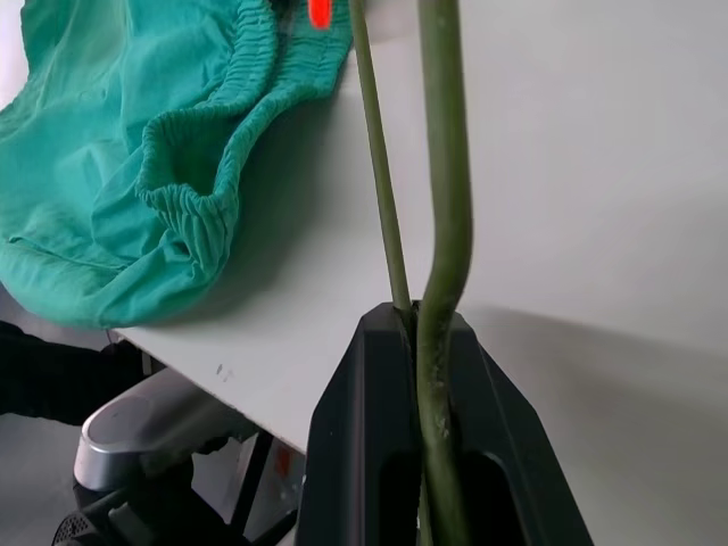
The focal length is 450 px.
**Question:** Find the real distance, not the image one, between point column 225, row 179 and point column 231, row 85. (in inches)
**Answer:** Around 2 in.

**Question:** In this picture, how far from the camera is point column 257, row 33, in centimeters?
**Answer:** It's 17 cm away.

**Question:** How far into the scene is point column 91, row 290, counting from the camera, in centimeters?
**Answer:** It's 18 cm away.

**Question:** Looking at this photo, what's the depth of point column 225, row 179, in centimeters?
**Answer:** It's roughly 14 cm from the lens.

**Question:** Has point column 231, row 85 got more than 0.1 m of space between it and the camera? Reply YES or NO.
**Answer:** YES.

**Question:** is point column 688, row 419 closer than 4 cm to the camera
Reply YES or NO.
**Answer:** NO.

